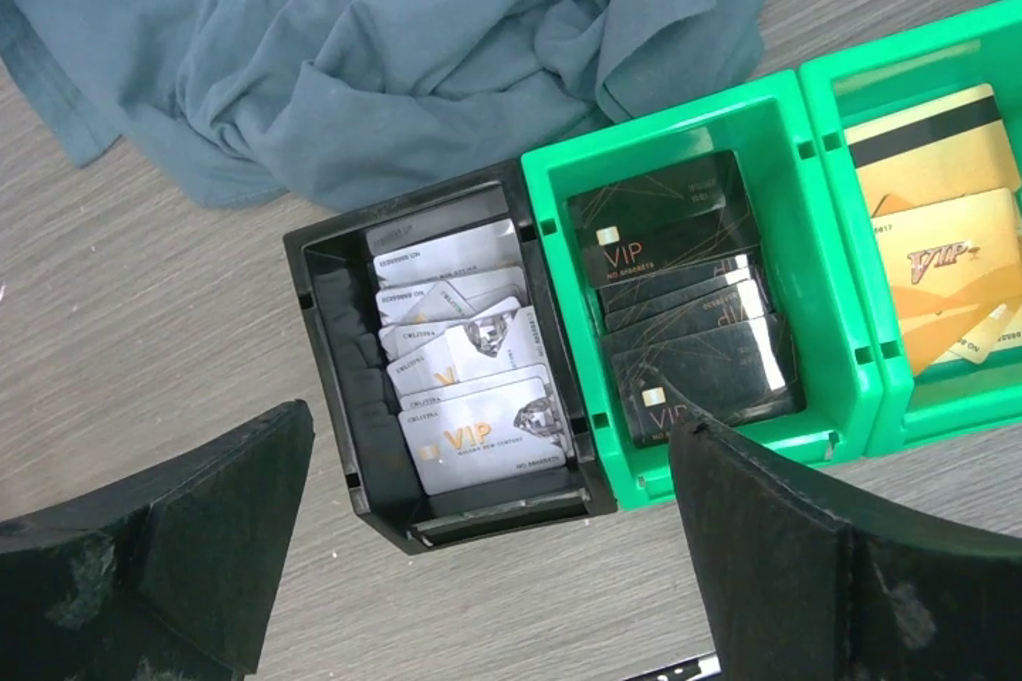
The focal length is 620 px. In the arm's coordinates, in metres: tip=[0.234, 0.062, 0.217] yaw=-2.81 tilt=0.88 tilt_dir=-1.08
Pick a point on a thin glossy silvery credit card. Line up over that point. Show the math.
Thin glossy silvery credit card: pixel (487, 436)
Spot straight below the gripper: (549, 386)
Error right in the picture ≈ -0.042 m
Error up in the picture ≈ -0.033 m
Picture right, in the arm's axes = (cos(yaw), sin(yaw)) = (cos(-2.81), sin(-2.81)) = (-0.946, -0.326)
Picture up, in the arm's axes = (-sin(yaw), cos(yaw)) = (0.326, -0.946)
Move = error right * picture right + error up * picture up = -0.042 * (-0.946, -0.326) + (-0.033) * (0.326, -0.946) = (0.029, 0.045) m
New position = tip + move = (0.234, 0.062) + (0.029, 0.045) = (0.263, 0.107) m
Distance to move = sqrt(0.029^2 + 0.045^2) = 0.054 m
Lined up already (within 0.02 m)? 0.054 >= 0.02, so no
